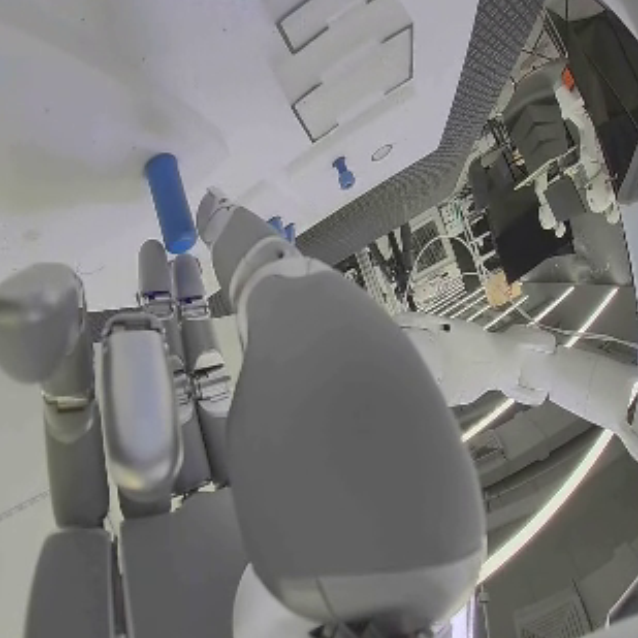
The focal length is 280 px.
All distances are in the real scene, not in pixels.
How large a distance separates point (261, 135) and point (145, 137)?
0.074 m

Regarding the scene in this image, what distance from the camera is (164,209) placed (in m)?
0.108

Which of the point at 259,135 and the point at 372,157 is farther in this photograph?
the point at 372,157

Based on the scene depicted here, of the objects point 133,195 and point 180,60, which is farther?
point 133,195

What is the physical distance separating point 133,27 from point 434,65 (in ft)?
0.628

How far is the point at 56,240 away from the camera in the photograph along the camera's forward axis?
4.23 inches

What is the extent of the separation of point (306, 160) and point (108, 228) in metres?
0.147

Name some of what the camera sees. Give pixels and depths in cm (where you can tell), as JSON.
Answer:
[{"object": "board", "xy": [25, 135]}, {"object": "peg", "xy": [168, 201], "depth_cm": 10.9}]

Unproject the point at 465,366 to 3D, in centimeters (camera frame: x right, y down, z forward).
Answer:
(22.7, 5.7, 40.2)

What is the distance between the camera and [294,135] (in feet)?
0.547

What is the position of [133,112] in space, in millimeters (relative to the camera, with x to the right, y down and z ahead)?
(-71, -68, 82)

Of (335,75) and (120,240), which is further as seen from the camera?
(120,240)

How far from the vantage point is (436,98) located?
207 mm

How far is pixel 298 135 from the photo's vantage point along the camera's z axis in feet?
0.554

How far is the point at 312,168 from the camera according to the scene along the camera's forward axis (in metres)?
0.215

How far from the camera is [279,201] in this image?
24.2 centimetres

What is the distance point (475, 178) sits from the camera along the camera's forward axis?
1.690 meters
